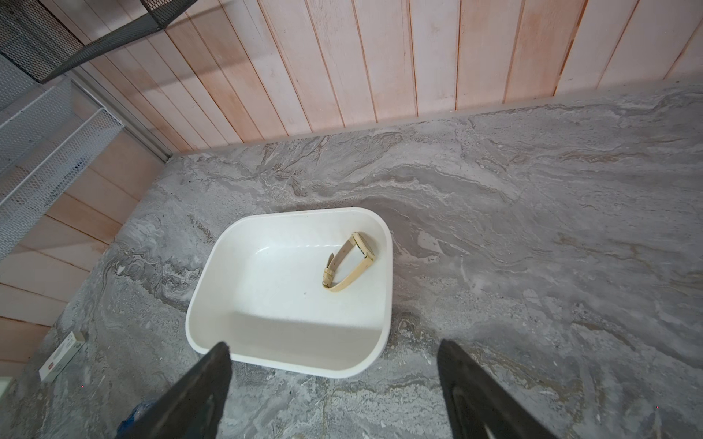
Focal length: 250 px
Is the target, the tan watch at pixel (357,241), left or right of where the fingers are? -> From the hand's current position, the tan watch at pixel (357,241) is to the right.
How far away along the pointing direction is the tan watch at pixel (357,241) from the gripper fingertips? Give it in centimeters. -> The approach-axis offset between the TCP and the tan watch at pixel (357,241) is 19.6 centimetres.
Along the direction of approach, how far does the white storage box at pixel (262,305) lie ahead of the tips? Give it in centimeters. -> The along-axis distance from the fingertips to the white storage box at pixel (262,305) works out to 19.2 centimetres.
Left or right: which way must the jaws travel to line up with the white storage box at pixel (262,305)? -> Compared with the jaws, the white storage box at pixel (262,305) is off to the left.
